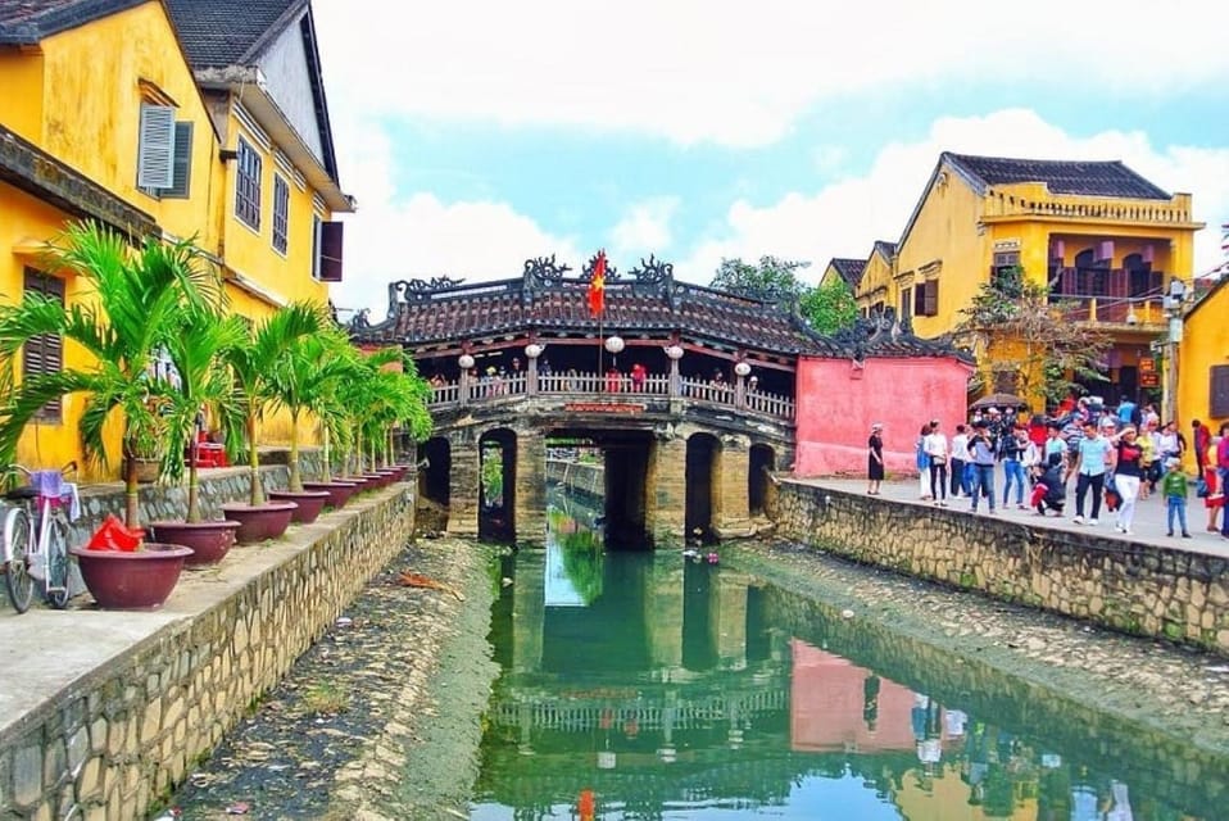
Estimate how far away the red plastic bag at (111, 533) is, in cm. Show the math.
Endpoints: (86, 544), (143, 544)
True size ≈ 28.1 cm
Size in pixels = 143 − 86 = 57 px
Focal length ≈ 1160 px
Distance from the camera = focal length × true size / size in pixels = 1160 × 28.1 / 57 = 571.9 cm
